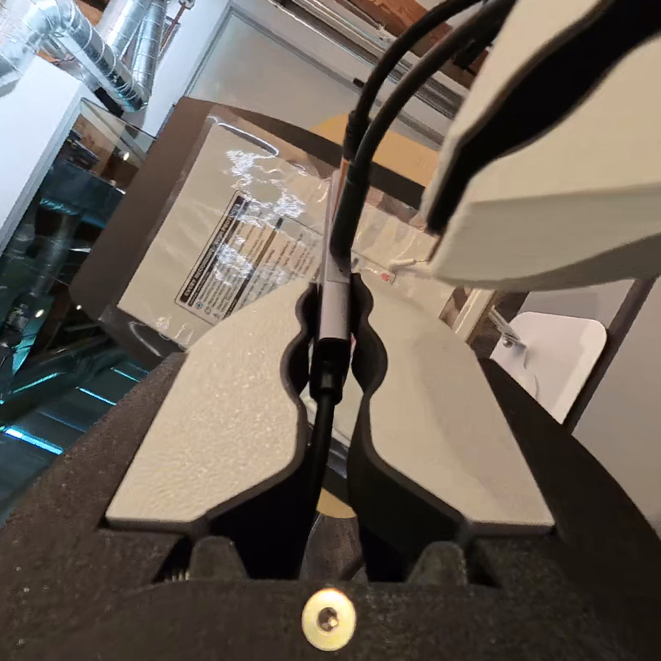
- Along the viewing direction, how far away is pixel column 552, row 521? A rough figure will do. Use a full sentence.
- The range from the camera to pixel column 552, row 521 is 6 cm.
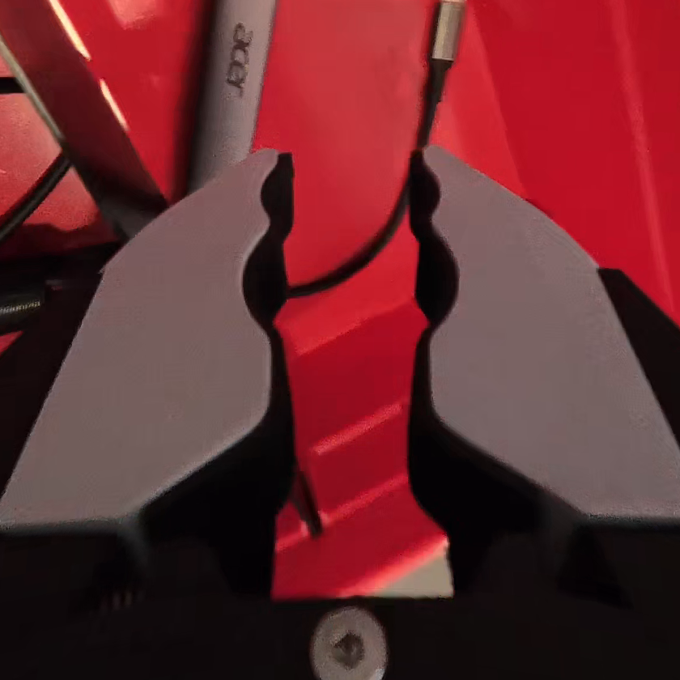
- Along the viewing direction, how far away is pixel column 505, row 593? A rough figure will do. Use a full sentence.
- The range from the camera to pixel column 505, row 593 is 6 cm.
